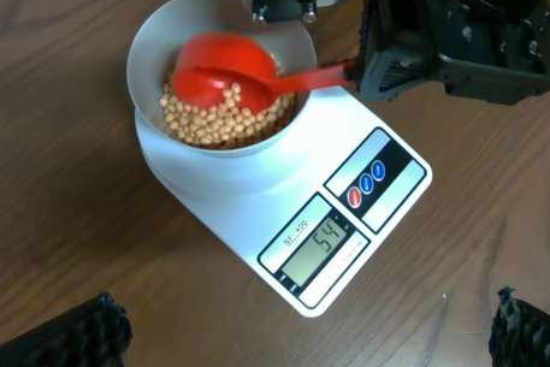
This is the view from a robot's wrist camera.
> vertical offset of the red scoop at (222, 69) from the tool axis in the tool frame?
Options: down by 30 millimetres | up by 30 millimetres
up by 30 millimetres
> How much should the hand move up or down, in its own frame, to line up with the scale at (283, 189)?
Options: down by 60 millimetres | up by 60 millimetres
down by 60 millimetres
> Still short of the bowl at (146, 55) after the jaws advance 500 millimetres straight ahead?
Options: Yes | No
No
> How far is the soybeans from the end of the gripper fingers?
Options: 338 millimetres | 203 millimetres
203 millimetres
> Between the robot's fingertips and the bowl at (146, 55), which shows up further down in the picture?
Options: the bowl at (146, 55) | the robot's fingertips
the robot's fingertips
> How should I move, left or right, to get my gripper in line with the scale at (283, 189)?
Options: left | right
left
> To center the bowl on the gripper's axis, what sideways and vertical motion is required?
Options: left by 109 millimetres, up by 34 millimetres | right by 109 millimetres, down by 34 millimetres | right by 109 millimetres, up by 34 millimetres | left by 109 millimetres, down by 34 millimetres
left by 109 millimetres, up by 34 millimetres
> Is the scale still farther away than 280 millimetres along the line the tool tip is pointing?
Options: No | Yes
No
